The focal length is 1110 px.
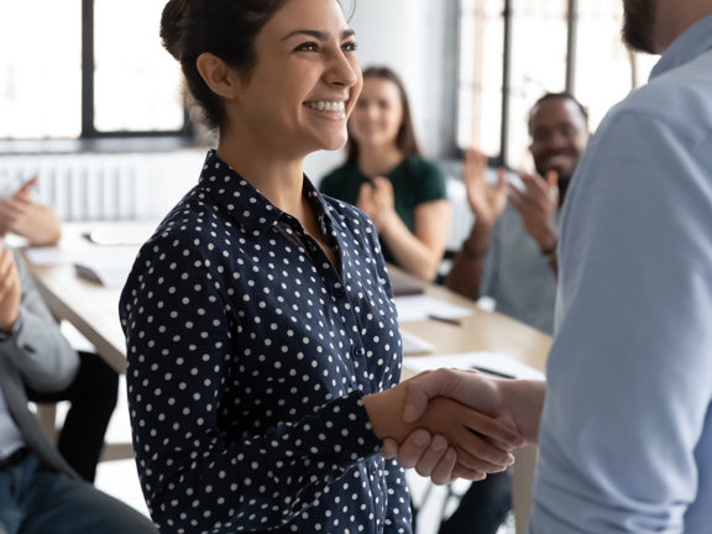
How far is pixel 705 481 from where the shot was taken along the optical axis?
2.98 ft

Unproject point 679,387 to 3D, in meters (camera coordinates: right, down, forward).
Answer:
(0.25, 0.09, 0.84)

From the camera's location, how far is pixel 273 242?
1.45 meters

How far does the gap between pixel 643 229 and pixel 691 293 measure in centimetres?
6

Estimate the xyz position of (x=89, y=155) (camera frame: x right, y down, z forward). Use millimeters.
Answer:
(-1753, -737, 7366)

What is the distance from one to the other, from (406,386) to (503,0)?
6095 mm

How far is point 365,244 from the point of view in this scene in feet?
5.44

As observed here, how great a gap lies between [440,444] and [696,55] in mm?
655

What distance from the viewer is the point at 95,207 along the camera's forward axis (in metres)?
7.45

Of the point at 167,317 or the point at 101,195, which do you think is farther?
the point at 101,195

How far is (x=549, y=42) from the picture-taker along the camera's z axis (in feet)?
22.1

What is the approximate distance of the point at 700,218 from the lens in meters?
0.84

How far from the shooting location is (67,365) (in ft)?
8.47

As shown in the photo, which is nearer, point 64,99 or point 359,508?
point 359,508

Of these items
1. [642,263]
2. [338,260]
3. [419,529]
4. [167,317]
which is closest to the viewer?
[642,263]

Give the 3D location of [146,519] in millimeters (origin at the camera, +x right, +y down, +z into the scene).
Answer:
(-427, 515, 2276)

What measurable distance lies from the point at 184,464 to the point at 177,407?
0.22 feet

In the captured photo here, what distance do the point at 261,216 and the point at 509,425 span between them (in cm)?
43

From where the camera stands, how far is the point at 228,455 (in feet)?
4.19

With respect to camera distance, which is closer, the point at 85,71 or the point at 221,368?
the point at 221,368

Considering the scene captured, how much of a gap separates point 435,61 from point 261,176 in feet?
21.2

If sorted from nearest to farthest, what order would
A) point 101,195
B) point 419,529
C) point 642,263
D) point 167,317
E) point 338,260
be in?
point 642,263, point 167,317, point 338,260, point 419,529, point 101,195

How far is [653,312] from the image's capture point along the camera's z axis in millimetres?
840
